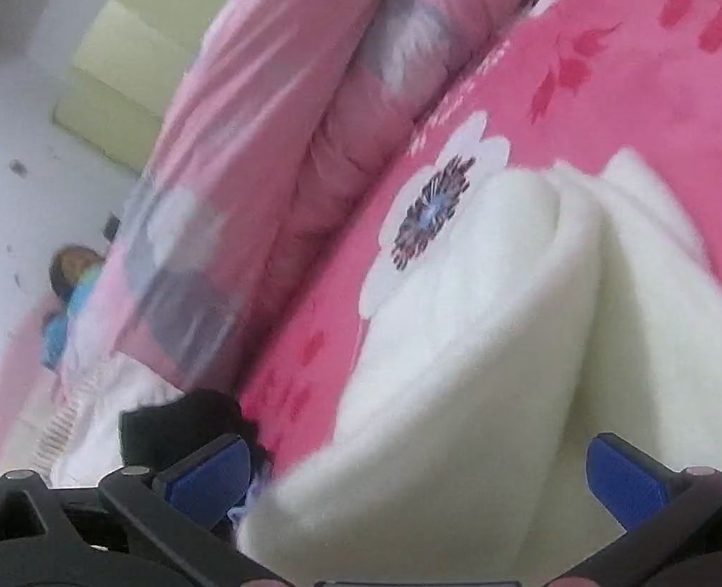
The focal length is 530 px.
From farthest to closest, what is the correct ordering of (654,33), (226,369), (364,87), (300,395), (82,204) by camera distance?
(82,204) → (226,369) → (364,87) → (300,395) → (654,33)

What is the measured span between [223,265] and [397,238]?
0.916 feet

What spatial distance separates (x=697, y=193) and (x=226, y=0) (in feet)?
7.24

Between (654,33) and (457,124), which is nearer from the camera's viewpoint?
(654,33)

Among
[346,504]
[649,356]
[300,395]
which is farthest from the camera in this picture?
[300,395]

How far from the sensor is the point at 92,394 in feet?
2.41

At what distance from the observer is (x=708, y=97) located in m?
0.27

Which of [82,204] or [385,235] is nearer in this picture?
[385,235]

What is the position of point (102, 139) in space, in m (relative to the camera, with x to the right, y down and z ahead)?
(-1.273, -0.743, 2.305)

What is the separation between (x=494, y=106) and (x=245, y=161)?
1.104 feet

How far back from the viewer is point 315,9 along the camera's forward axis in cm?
64.3

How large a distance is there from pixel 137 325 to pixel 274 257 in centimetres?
24.3

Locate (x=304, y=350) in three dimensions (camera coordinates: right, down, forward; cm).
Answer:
(-7.5, 7.4, 69.3)

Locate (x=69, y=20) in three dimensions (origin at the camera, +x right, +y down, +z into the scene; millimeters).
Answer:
(-1622, -1469, 2300)

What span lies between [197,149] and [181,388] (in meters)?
0.37

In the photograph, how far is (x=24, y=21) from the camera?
2272 millimetres

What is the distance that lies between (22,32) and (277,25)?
2730mm

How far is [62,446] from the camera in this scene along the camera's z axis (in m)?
0.70

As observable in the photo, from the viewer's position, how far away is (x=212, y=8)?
197.7 cm

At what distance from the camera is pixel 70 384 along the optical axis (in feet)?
3.00

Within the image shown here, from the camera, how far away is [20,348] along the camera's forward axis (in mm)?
1468

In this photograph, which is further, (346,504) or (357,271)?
(357,271)

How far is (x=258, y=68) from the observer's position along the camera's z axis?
659mm
